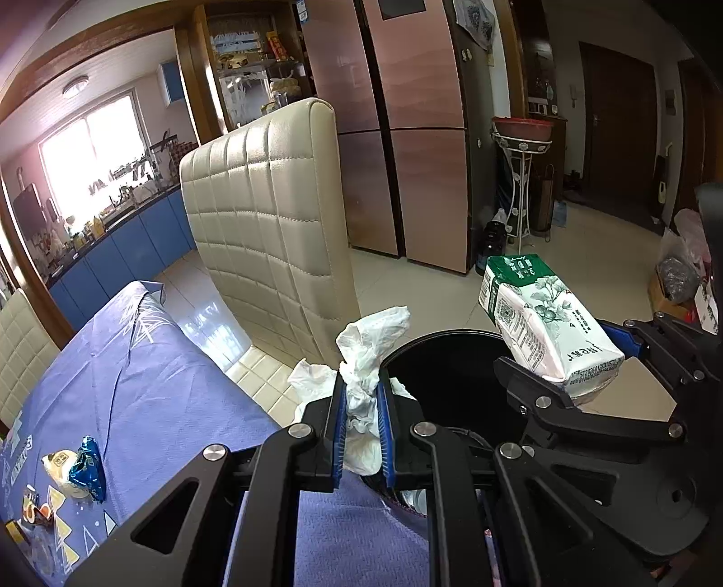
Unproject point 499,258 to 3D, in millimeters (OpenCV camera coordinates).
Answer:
(88, -31, 162)

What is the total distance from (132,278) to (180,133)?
5.923ft

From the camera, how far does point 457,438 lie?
0.072 metres

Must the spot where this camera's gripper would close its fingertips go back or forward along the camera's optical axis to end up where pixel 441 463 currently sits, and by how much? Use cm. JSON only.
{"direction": "back", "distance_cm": 6.8}

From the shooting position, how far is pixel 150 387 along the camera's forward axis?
223 mm

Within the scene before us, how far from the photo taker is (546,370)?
0.111m

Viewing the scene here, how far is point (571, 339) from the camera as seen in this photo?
0.111 metres

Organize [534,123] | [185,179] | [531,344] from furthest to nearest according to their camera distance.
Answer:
[534,123] > [185,179] > [531,344]

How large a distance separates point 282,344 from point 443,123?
1.080 meters

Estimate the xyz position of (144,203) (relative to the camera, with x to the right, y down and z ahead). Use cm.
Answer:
(-245.4, -117.0, 227.2)

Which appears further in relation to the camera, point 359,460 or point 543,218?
point 543,218

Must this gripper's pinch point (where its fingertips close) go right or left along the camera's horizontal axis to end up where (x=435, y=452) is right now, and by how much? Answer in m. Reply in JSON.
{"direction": "right", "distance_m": 0.020}

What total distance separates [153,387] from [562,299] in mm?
356

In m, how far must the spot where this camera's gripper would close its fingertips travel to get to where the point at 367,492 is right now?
0.089

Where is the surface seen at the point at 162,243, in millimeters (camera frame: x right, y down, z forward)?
(-2080, -666, 2312)

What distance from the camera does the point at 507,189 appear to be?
1.440m

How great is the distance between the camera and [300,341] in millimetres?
452

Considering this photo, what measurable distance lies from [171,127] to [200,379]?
3.628 metres

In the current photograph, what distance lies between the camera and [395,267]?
1.611 meters

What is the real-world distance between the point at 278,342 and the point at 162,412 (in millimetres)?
343

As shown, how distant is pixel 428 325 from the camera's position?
122.3 cm

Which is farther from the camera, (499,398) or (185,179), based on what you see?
(185,179)

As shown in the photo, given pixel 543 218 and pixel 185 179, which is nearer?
pixel 185 179

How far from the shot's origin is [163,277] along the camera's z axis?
2.318 metres

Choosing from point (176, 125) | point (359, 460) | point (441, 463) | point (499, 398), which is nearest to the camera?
point (441, 463)

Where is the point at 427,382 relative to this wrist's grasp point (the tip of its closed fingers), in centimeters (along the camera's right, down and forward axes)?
(8.3, 6.1, 20.4)

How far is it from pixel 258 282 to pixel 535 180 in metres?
1.760
